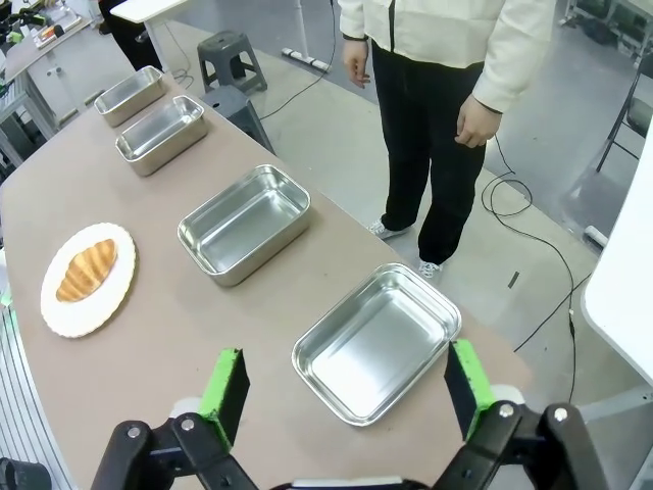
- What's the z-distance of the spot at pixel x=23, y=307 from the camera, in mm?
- The spot at pixel x=23, y=307 appears at a camera distance of 538 mm.
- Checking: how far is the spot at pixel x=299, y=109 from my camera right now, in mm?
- From where the picture was taken, the spot at pixel x=299, y=109 is about 2177 mm away.
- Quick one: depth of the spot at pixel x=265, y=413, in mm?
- Measured from the camera, the spot at pixel x=265, y=413 is 424 mm away.
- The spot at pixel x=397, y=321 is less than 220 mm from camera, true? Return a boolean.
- False
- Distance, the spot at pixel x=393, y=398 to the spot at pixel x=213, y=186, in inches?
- The spot at pixel x=393, y=398 and the spot at pixel x=213, y=186 are 18.3 in apart.
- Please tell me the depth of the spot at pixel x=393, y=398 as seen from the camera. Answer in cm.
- From the viewpoint of this photo, the spot at pixel x=393, y=398 is 38.1 cm away.
